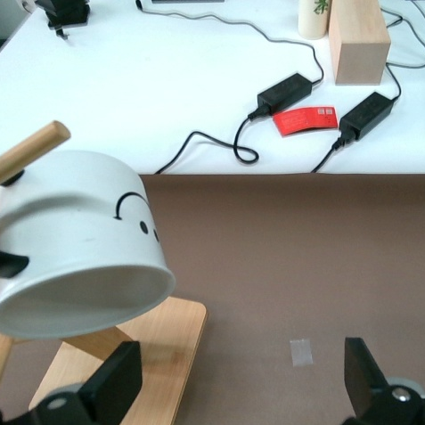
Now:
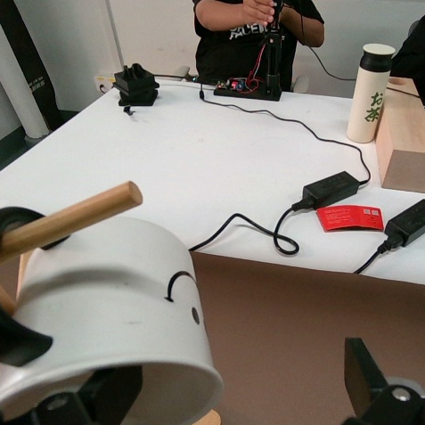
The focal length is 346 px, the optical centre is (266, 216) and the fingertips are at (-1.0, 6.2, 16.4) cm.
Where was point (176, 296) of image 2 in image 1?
[124, 214]
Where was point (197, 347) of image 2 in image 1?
[147, 252]
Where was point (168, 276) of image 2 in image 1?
[116, 198]
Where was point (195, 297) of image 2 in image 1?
[144, 212]
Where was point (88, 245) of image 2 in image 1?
[41, 178]
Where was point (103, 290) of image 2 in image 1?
[61, 215]
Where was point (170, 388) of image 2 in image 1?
[129, 283]
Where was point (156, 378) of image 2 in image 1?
[115, 277]
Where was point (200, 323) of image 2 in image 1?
[149, 233]
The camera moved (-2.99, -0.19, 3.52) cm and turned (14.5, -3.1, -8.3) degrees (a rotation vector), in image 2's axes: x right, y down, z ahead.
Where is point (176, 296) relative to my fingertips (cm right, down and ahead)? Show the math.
Match in image 1: (124, 214)
Lens distortion: small
Without the rotation = (124, 214) rotated by (-14.5, 3.1, 8.3) degrees = (138, 283)
Shift in x = 138 − 176 = -38 px
Pixels from centre = 138 − 266 = -128 px
Depth = (focal length × move right − pixels from centre × move ahead) / shift = (346 × (-2.99) − (-128) × 3.52) / (-38) = (-1034.54 − (-450.56)) / (-38) = -583.98 / (-38) = 15.4 cm
Right of the camera = (x − centre x) × depth / focal length = (176 − 266) × 15.4 / 346 = -4.0 cm
Down from the camera = (y − centre y) × depth / focal length = (296 − 216) × 15.4 / 346 = 3.6 cm
Offset = (right, down, depth) − fingertips = (-4.0, 3.6, 15.4) − (-1.0, 6.2, 16.4) = (-3.0, -2.6, -1.0) cm
If I closed now, would that point be between the fingertips? no
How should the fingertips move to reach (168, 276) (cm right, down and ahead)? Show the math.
Match in image 1: (116, 198)
Lens distortion: small
Without the rotation = (116, 198) rotated by (-14.5, 3.1, 8.3) degrees = (134, 265)
Shift in x = 134 − 168 = -34 px
Pixels from centre = 134 − 266 = -132 px
Depth = (focal length × move right − pixels from centre × move ahead) / shift = (346 × (-2.99) − (-132) × 3.52) / (-34) = (-1034.54 − (-464.64)) / (-34) = -569.9 / (-34) = 16.8 cm
Right of the camera = (x − centre x) × depth / focal length = (168 − 266) × 16.8 / 346 = -4.8 cm
Down from the camera = (y − centre y) × depth / focal length = (276 − 216) × 16.8 / 346 = 2.9 cm
Offset = (right, down, depth) − fingertips = (-4.8, 2.9, 16.8) − (-1.0, 6.2, 16.4) = (-3.8, -3.3, 0.4) cm
If I closed now, would that point be between the fingertips? no
